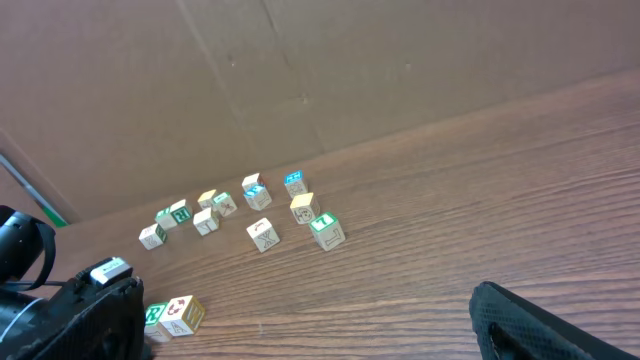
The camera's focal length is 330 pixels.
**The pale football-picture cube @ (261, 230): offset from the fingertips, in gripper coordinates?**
Left 7.6 cm, down 17.1 cm and forward 29.2 cm.

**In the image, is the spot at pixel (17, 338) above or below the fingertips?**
Below.

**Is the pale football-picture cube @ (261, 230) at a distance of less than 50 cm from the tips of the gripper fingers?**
Yes.

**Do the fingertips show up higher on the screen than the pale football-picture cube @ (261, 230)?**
No.

